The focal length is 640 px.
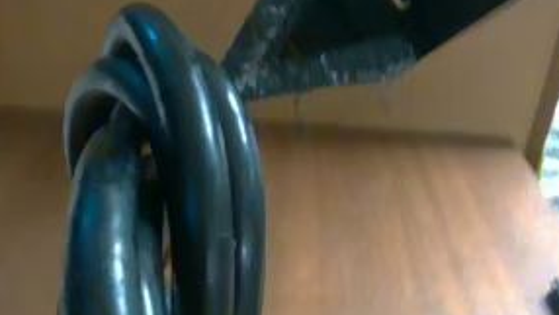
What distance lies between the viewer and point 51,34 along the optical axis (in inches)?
36.33

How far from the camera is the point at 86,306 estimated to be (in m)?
0.063

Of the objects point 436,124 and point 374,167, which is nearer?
point 374,167

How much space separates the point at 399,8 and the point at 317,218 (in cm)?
50.4

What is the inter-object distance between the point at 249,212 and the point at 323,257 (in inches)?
23.78

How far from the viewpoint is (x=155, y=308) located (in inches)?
2.59

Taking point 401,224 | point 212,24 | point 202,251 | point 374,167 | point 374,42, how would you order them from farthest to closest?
point 212,24
point 374,167
point 401,224
point 374,42
point 202,251

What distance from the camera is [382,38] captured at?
0.242m

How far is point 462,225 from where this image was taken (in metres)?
0.737

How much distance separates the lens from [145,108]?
7.8 centimetres

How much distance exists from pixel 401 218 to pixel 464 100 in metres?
0.262

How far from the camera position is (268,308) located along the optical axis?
1.950 ft

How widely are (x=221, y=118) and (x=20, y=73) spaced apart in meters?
0.971

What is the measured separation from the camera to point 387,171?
843mm

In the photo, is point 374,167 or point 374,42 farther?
point 374,167

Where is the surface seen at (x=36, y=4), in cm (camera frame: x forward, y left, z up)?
(90.4, 36.0, 22.5)

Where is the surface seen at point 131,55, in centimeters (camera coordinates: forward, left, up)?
(8.5, 2.0, 1.4)
